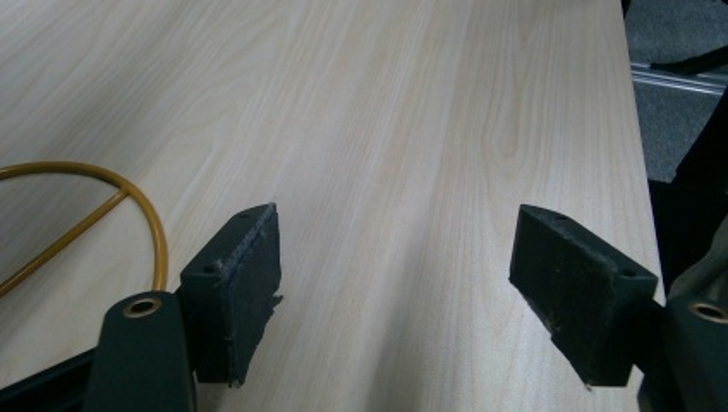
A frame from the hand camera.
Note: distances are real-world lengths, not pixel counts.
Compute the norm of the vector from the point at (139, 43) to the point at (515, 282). Roughly 28.6 cm.
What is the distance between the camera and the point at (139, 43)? Roughly 25.9 cm.
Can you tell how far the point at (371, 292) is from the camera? Roughly 16.3 cm.
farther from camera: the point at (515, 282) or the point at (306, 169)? The point at (306, 169).
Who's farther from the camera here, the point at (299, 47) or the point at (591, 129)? The point at (299, 47).
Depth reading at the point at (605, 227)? Roughly 17.8 cm.
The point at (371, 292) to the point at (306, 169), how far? Roughly 7.6 cm.
